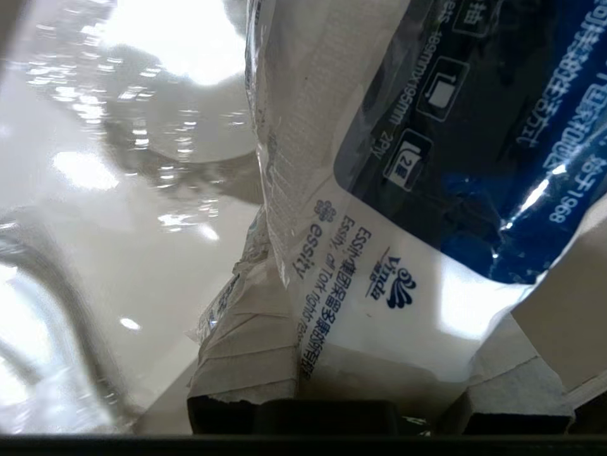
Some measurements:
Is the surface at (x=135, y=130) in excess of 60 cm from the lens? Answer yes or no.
no
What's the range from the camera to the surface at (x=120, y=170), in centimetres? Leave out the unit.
28.9
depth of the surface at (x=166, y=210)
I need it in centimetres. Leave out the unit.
31.3
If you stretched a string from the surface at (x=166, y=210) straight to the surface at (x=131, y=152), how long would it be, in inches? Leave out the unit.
2.0
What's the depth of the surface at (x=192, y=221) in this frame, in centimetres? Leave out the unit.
32.4
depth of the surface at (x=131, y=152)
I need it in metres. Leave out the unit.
0.281
